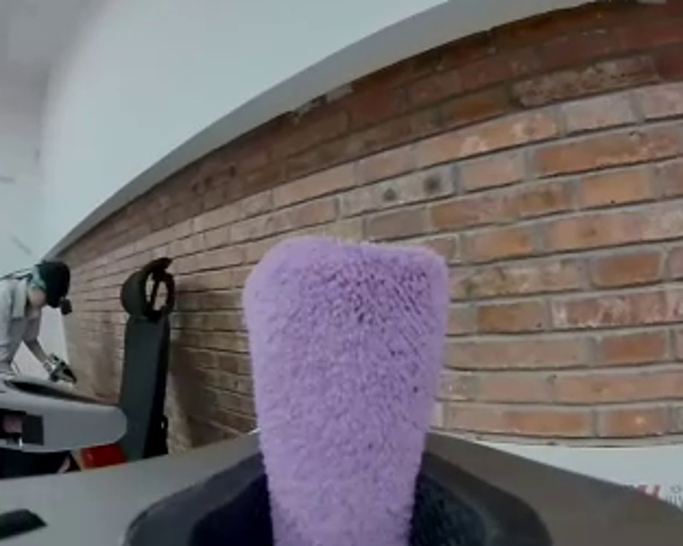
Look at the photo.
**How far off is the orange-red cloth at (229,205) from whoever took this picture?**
no orange-red cloth in this image

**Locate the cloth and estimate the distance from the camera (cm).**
(345,402), 6.1 cm

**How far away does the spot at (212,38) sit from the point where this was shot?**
approx. 66.1 cm

